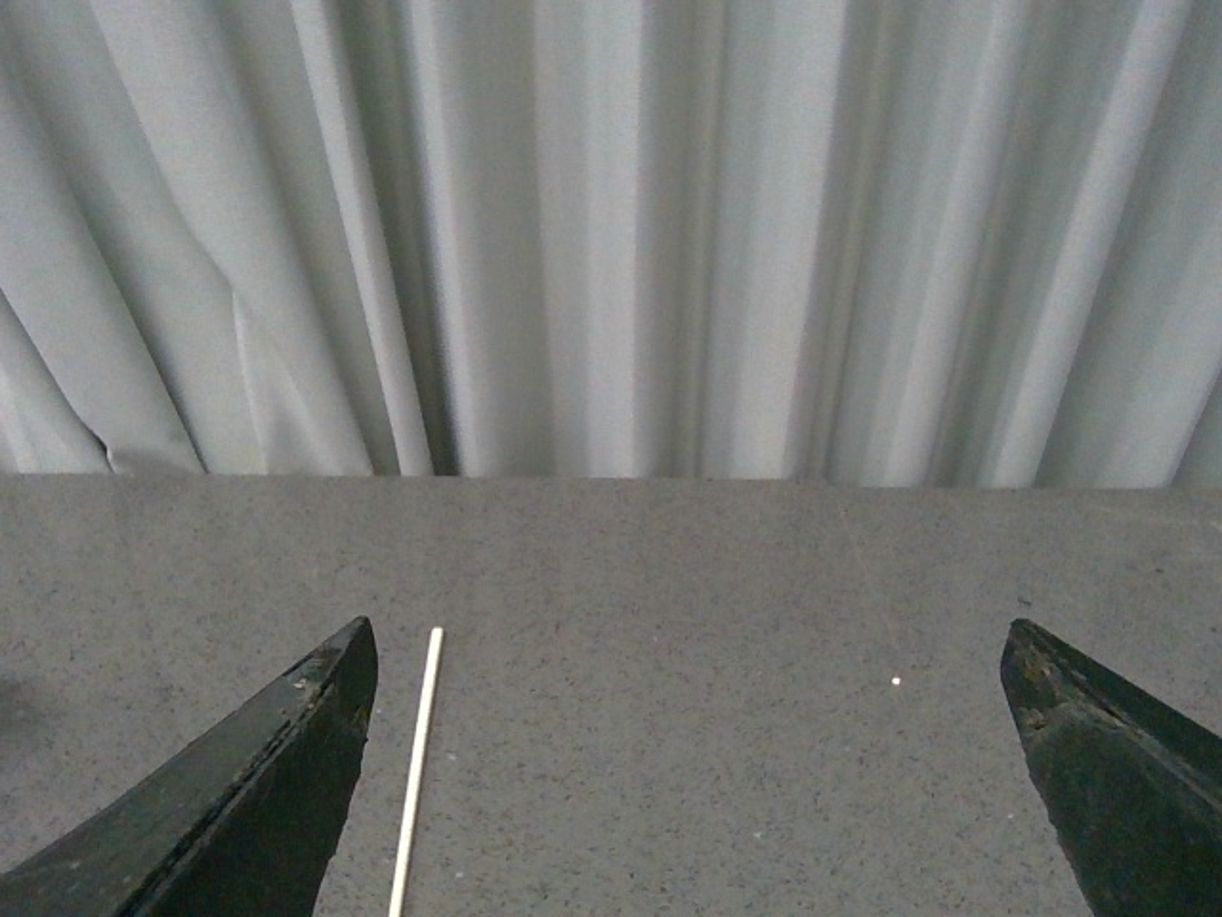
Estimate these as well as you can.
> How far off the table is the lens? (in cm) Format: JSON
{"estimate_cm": 35.6}
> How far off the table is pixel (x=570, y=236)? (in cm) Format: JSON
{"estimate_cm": 20.1}
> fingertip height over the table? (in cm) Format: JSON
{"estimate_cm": 28.5}
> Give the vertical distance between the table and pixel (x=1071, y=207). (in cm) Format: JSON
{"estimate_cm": 23.4}
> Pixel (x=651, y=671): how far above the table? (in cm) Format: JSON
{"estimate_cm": 0.0}
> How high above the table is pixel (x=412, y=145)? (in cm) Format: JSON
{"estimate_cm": 27.2}
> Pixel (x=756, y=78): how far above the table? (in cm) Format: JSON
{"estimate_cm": 31.6}
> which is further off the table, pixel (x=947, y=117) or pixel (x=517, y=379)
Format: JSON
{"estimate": "pixel (x=947, y=117)"}
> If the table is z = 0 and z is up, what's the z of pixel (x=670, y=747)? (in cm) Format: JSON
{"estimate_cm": 0.0}
